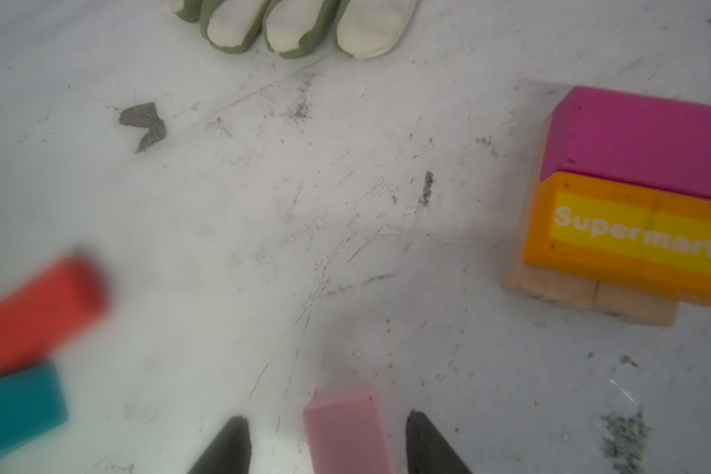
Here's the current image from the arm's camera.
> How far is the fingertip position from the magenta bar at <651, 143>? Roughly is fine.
14 centimeters
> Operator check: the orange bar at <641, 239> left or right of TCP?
right
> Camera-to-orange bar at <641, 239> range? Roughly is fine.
9 centimeters
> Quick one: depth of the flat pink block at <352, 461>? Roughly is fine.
11 centimeters
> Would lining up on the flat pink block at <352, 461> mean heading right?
yes
